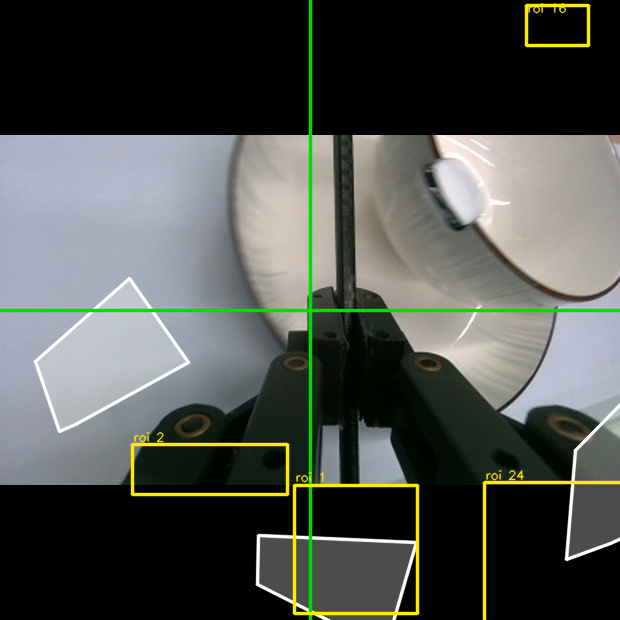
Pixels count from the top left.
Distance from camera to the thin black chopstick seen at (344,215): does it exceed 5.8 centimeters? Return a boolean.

True

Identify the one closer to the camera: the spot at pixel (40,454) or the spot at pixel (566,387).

The spot at pixel (40,454), I think.

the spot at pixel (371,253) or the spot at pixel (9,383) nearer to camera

The spot at pixel (9,383), by the look of it.

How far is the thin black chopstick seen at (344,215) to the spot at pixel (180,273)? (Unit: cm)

Approximately 7.7 centimeters.

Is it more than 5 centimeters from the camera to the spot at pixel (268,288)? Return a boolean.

True

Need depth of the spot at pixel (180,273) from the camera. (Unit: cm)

The camera is 13.4 centimeters from the spot at pixel (180,273).

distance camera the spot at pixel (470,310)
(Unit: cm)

18.1 centimeters.

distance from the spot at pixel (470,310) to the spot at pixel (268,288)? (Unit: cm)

Close to 12.0 centimeters.

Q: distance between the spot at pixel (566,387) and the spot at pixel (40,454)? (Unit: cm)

I'd say 28.5 centimeters.

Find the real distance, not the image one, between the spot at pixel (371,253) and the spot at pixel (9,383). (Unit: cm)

Estimated: 15.6 centimeters.

